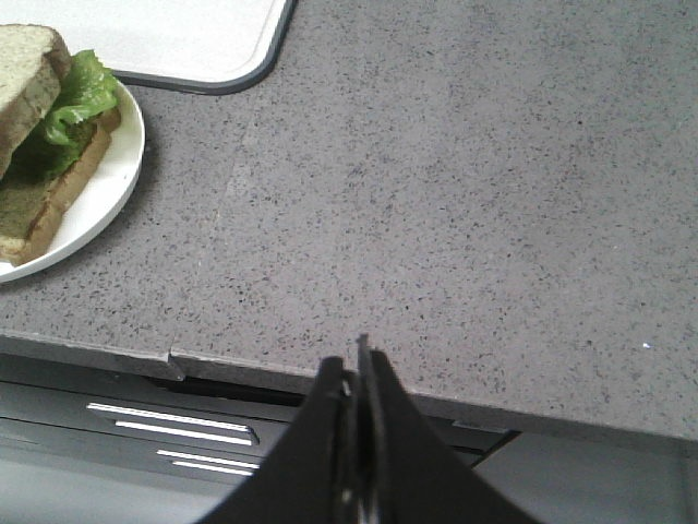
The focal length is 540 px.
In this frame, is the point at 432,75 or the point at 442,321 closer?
the point at 442,321

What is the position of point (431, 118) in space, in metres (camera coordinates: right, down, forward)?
(0.062, -0.095, 0.390)

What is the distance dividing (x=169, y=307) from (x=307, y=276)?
81mm

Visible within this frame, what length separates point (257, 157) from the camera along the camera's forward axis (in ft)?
1.209

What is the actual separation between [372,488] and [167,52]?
401 mm

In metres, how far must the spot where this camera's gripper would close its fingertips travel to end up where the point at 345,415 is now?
0.028

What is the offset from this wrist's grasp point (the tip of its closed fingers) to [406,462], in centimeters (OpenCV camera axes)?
(0.5, -0.3, -4.3)

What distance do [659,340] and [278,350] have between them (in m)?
0.214

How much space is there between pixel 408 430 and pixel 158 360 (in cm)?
24.4

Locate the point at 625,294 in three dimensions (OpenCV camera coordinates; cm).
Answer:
(16.5, 2.6, 32.0)

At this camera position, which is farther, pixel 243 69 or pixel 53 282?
pixel 243 69

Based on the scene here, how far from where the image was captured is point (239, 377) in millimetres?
307

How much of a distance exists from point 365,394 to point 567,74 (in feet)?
1.301

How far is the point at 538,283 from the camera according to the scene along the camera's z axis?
12.71 inches

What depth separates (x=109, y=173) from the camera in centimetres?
35.3

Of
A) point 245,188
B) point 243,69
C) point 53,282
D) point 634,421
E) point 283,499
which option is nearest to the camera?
point 283,499

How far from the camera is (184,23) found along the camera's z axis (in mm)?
429

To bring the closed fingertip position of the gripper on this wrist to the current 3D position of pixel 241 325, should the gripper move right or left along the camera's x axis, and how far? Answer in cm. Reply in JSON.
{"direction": "left", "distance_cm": 6.2}

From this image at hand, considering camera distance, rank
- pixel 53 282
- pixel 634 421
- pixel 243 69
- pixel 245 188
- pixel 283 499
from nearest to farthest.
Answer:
pixel 283 499 < pixel 634 421 < pixel 53 282 < pixel 245 188 < pixel 243 69

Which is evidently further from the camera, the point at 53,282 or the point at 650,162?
the point at 650,162

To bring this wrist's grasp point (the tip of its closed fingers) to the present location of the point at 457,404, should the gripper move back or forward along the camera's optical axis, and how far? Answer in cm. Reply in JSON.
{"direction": "forward", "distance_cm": 17.2}

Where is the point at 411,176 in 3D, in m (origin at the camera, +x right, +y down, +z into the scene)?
(0.045, -0.049, 0.363)

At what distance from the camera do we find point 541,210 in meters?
0.350

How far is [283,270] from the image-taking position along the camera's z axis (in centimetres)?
32.4

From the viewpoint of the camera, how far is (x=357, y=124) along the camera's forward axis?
38.6 centimetres

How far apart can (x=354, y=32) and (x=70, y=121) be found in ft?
0.764

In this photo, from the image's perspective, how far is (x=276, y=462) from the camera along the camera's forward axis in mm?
75
